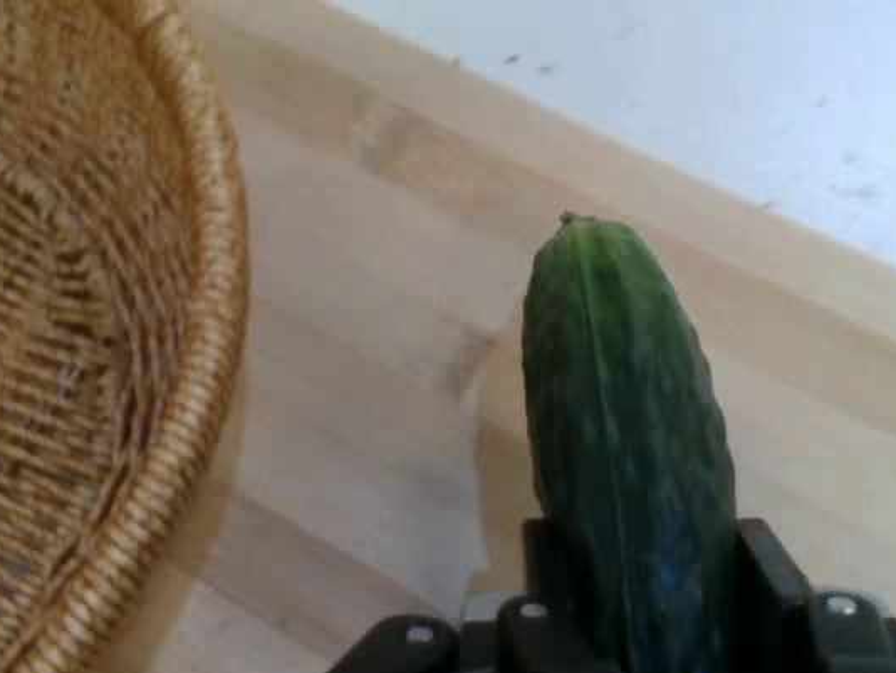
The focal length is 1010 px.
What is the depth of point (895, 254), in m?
0.29
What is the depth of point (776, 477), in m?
0.26
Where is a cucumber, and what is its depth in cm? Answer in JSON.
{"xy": [625, 423], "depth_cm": 16.0}
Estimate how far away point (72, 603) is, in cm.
17.5
